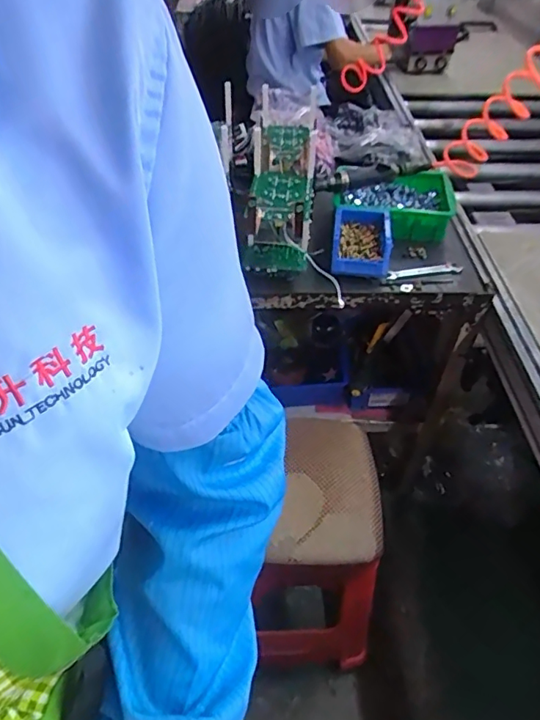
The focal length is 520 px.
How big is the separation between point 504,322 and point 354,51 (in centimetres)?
115.2

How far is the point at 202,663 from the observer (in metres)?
0.322

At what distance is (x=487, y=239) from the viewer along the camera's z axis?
1.243m

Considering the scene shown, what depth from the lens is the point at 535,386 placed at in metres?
0.840

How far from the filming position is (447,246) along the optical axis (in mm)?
1104

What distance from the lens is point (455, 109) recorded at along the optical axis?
1671 millimetres

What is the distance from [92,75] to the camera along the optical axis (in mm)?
161

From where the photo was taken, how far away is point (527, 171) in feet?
4.545

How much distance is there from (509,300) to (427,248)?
0.715 feet

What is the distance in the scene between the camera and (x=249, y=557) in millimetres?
337

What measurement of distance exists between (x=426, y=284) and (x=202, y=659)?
0.827 meters

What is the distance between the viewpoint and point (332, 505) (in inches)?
35.90

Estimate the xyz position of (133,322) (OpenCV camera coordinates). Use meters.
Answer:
(-0.051, -0.014, 0.194)

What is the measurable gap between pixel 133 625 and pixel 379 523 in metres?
0.641

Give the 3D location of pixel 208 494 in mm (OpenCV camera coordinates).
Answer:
(-37, 80, 309)

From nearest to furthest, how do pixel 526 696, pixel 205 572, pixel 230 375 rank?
pixel 230 375 → pixel 205 572 → pixel 526 696

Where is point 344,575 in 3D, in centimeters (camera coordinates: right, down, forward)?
(12.7, 36.7, 89.3)

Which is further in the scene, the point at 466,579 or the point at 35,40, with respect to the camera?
the point at 466,579

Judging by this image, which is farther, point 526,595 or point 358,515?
point 526,595

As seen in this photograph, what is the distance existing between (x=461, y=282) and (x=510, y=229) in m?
0.334

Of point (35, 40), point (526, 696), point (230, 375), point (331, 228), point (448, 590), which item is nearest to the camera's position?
point (35, 40)

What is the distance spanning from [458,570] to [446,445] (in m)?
0.334

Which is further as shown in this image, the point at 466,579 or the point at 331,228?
the point at 466,579
